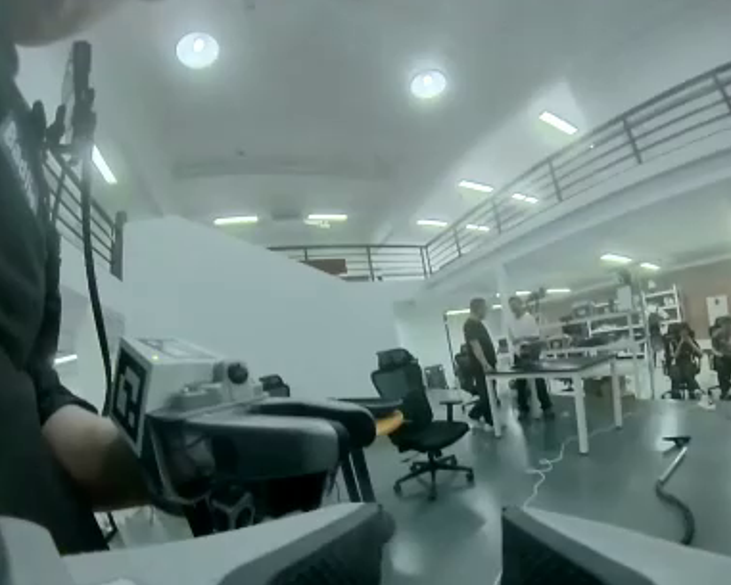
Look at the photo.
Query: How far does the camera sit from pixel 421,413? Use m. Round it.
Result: 2.3 m
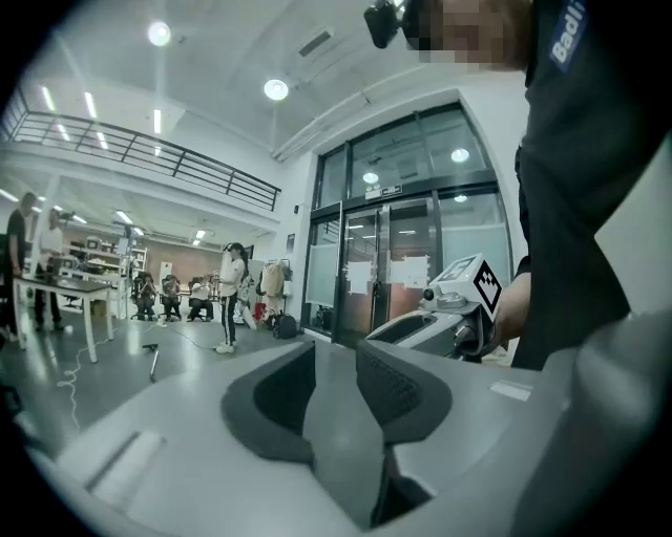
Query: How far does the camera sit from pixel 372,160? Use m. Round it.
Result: 2.9 m
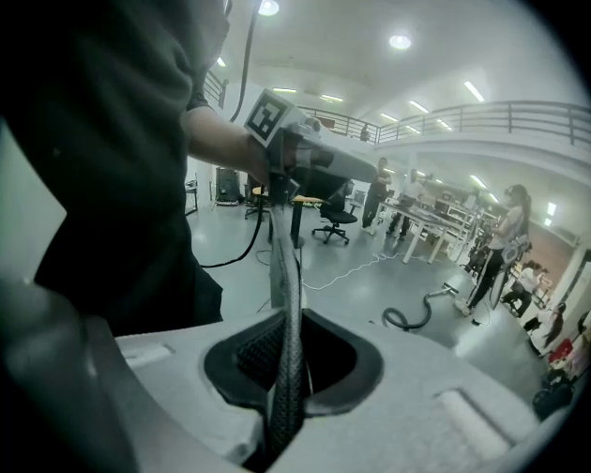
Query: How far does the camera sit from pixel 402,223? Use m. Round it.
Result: 2.9 m
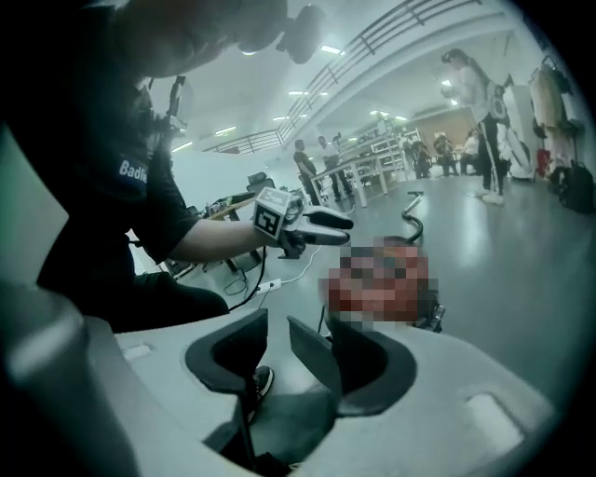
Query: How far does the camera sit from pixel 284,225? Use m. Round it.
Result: 0.3 m
